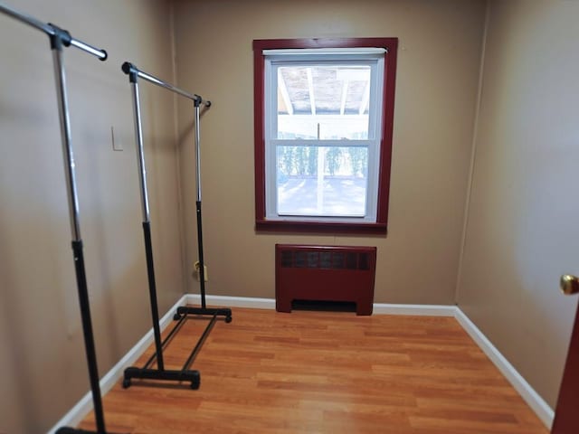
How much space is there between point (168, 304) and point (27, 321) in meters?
1.17

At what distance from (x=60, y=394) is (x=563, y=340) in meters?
2.31

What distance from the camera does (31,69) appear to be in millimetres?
1165

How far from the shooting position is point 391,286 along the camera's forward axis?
2.43m

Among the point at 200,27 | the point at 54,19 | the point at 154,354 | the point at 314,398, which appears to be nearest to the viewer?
the point at 54,19

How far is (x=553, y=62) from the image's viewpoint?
1.46 metres

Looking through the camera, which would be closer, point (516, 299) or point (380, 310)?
point (516, 299)

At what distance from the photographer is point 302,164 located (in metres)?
2.39

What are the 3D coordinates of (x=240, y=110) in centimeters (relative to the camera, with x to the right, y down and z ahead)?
(-38, -82, 229)

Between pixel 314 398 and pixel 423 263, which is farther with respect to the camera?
pixel 423 263

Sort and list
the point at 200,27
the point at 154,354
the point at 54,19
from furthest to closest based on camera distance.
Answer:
1. the point at 200,27
2. the point at 154,354
3. the point at 54,19

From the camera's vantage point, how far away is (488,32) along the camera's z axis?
2037 mm

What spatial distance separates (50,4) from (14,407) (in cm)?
162

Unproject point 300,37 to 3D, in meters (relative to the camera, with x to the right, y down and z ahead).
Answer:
(0.08, -1.32, 2.17)

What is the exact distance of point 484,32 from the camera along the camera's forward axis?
6.77 feet

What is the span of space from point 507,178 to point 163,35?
2491 mm

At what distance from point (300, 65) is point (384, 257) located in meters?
1.65

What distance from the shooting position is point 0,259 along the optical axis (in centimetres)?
107

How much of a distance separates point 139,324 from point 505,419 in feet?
6.96

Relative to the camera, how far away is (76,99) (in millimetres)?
1374

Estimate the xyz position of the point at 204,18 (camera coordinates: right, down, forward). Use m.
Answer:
(-0.63, -1.48, 2.20)

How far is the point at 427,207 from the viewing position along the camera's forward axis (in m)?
2.30

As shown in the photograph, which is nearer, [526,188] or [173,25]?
[526,188]
